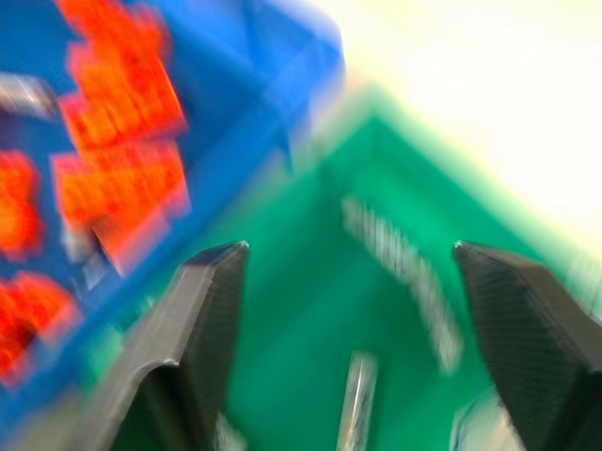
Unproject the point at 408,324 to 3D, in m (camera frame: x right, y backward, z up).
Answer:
(0.053, -0.175, -0.047)

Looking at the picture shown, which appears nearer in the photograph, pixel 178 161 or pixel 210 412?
pixel 210 412

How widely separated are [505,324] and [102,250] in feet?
0.593

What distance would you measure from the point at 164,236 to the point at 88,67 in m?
0.138

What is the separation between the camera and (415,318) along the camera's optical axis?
17.5 centimetres

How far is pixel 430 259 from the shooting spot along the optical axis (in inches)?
7.18

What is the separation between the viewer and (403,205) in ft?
0.624

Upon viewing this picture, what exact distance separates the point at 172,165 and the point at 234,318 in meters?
0.134

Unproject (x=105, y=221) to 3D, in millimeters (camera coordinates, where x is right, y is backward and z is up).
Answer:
(-96, -187, 2)

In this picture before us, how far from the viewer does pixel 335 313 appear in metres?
0.178

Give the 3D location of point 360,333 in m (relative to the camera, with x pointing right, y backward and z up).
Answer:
(0.030, -0.175, -0.051)

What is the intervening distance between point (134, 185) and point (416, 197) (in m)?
0.145

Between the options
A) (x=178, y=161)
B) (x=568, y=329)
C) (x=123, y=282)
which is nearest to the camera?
(x=568, y=329)

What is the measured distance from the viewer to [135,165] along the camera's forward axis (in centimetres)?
19.6

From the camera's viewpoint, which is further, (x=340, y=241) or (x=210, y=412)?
(x=340, y=241)

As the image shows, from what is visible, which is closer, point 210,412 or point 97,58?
point 210,412

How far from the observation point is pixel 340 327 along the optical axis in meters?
0.176

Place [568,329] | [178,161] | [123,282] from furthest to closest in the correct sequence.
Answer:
[178,161]
[123,282]
[568,329]

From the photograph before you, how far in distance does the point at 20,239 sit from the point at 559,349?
0.739 ft

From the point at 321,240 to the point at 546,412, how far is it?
12.9cm

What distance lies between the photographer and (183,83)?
0.216 metres

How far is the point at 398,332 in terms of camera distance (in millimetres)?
174

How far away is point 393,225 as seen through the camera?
0.188 m
